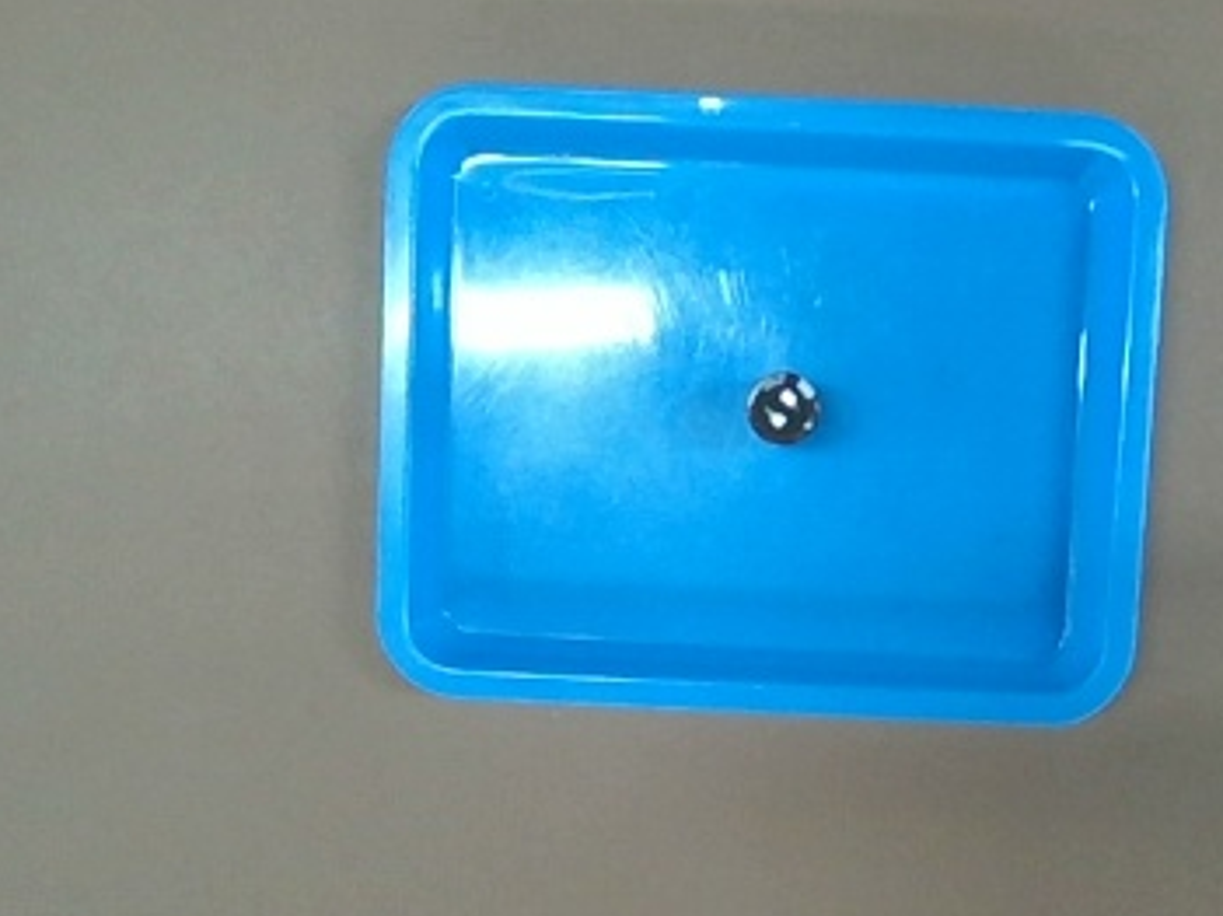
Is the blue tray small enough across to fit a 100 mm opening? (Y/N)
Answer: N
Depth reading at the blue tray (mm)? No need to be exact.
Answer: Estimated at 568 mm.
